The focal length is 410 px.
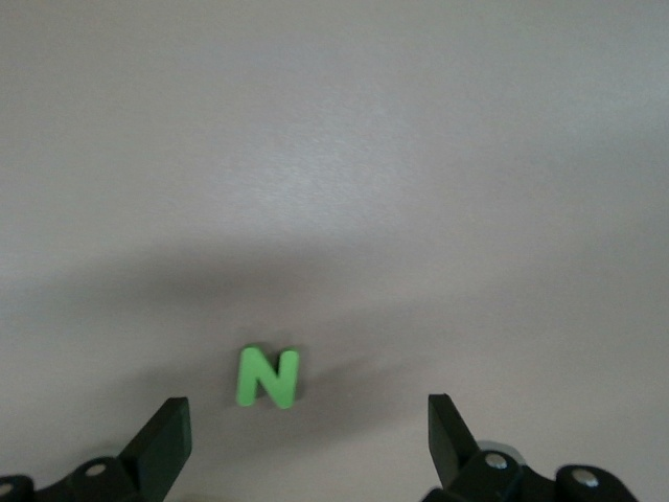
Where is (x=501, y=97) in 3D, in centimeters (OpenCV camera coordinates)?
(8.7, -8.2, 21.3)

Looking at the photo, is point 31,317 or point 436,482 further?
point 436,482

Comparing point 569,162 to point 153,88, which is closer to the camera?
point 153,88

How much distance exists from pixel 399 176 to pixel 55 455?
0.716 ft

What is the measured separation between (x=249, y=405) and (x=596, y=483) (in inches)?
6.15

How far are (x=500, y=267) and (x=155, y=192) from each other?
7.14 inches

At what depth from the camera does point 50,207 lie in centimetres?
18.7

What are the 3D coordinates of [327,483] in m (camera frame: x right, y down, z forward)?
(-0.005, 0.123, 0.213)

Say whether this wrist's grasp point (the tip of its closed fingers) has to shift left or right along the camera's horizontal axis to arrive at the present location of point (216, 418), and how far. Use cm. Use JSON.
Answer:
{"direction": "left", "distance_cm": 5.0}

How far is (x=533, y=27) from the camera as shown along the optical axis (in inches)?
8.35

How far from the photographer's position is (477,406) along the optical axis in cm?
22.3

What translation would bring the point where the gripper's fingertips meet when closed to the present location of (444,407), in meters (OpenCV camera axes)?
(0.047, -0.007, -0.028)

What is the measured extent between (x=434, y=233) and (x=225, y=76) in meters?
0.13

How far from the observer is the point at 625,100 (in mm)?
221

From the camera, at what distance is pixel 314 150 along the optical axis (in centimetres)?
20.2

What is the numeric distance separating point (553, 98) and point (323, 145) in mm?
128

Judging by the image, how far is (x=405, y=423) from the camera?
0.714ft

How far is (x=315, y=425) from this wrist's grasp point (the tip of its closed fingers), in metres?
0.06

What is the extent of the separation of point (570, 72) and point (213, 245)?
209 mm

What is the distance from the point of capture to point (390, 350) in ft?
0.70

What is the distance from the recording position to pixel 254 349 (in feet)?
0.65

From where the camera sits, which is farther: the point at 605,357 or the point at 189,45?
the point at 605,357

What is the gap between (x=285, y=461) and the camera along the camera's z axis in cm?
21.0

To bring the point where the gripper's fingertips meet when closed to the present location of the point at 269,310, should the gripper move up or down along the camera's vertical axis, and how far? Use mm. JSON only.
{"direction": "up", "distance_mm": 31}

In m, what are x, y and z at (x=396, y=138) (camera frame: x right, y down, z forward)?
(0.030, -0.058, 0.207)
